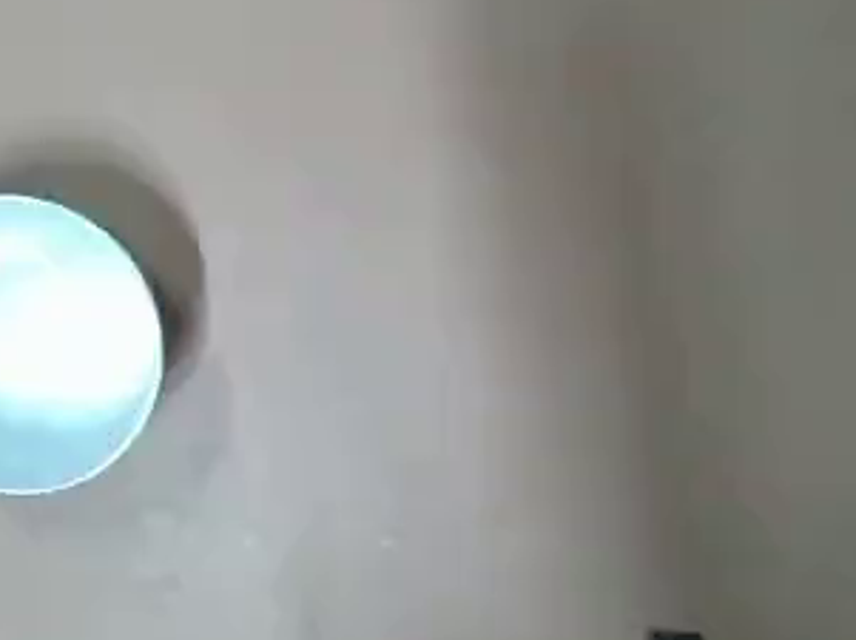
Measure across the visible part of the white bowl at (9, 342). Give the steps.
True size: about 12.1 cm
Opposite edges: (12, 194), (12, 493)
Apparent size = 493 - 194 = 299 px
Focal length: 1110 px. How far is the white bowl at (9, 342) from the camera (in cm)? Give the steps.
Distance from the camera = focal length * true size / apparent size = 1110 * 12.1 / 299 = 44.9 cm
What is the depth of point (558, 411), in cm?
46.7
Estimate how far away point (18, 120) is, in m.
0.461
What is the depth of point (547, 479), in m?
0.472
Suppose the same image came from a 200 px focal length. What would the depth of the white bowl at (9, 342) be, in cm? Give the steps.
Distance from the camera = focal length * true size / apparent size = 200 * 12.1 / 299 = 8.1 cm
